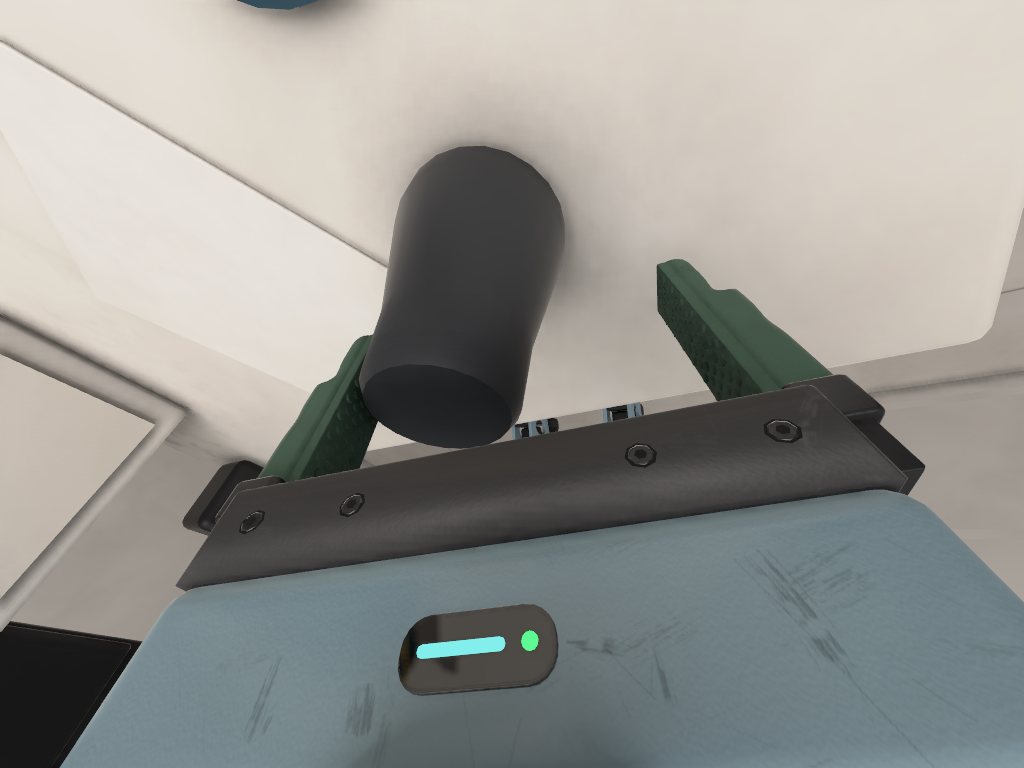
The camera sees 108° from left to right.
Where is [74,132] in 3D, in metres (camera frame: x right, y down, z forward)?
(-0.233, -0.134, 0.199)

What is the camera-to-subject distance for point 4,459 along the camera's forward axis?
1.223 ft

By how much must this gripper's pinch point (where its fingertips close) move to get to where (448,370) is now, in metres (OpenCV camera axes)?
(-0.019, 0.021, -0.043)

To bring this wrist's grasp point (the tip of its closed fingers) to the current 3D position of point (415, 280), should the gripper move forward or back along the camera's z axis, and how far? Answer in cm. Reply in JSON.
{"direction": "back", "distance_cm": 2.5}

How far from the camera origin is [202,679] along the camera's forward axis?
1.93 inches

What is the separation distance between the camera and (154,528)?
1970 mm

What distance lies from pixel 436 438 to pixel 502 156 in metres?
0.12

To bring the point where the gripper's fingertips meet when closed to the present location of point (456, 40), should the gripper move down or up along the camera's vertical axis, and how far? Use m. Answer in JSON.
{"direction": "up", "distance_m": 0.101}

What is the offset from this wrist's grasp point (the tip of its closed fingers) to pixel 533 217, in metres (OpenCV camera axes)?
(0.008, -0.042, 0.001)

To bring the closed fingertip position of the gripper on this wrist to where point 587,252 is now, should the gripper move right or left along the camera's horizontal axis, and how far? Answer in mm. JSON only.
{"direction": "right", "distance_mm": 38}

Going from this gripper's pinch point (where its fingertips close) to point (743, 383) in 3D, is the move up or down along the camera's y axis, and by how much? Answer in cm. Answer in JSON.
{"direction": "down", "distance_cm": 2.5}

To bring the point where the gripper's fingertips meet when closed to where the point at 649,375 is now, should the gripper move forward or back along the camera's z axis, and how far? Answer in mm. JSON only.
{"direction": "forward", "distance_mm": 109}

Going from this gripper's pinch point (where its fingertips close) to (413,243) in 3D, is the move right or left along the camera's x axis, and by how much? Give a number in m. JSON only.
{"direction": "left", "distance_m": 0.037}

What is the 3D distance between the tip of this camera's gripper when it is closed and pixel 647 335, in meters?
0.12

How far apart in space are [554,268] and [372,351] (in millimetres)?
88

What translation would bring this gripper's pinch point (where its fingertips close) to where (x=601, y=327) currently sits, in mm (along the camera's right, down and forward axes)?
(55, -10, 83)

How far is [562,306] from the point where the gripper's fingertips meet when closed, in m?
0.08

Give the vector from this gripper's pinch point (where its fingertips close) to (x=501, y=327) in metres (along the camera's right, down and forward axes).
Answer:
(-0.004, 0.007, -0.029)

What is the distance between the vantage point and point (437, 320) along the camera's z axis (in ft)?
0.37

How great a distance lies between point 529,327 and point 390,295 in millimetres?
51
